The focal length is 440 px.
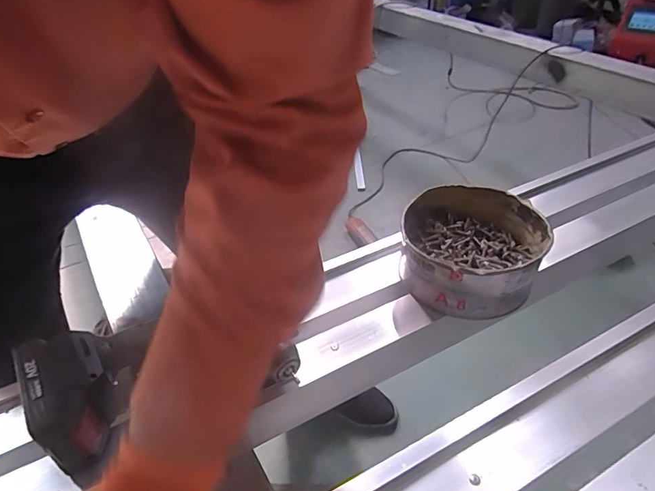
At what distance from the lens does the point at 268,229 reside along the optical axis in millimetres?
248

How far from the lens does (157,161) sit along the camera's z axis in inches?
23.03

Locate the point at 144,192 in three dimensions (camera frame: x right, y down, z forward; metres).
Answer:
(-0.248, -0.071, 0.593)

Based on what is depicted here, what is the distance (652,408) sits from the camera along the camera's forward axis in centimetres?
107.6

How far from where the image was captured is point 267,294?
252 millimetres

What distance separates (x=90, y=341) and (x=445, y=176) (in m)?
1.955

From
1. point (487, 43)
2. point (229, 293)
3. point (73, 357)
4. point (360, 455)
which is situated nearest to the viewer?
point (229, 293)

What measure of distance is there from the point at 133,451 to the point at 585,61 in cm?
177.3

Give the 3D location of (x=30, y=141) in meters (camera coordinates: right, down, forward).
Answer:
(-0.208, -0.073, 0.306)

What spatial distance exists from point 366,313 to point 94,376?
0.324 meters

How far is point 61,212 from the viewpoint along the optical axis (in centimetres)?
53.5

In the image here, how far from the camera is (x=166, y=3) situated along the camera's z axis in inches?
8.36

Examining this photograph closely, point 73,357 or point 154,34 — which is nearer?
point 154,34

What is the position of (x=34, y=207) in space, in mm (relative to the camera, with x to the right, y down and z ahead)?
(-343, -44, 509)

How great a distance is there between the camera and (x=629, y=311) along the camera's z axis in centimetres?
138.2

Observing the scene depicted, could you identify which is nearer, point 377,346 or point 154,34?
point 154,34

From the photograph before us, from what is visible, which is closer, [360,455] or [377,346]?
[377,346]

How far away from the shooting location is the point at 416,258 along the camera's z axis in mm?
505

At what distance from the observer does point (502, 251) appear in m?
0.560

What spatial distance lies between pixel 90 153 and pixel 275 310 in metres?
0.416

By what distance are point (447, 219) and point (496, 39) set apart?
5.243 ft

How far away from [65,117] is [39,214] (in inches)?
10.61

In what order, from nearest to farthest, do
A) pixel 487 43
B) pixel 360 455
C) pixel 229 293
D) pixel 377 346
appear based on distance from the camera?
pixel 229 293 < pixel 377 346 < pixel 360 455 < pixel 487 43
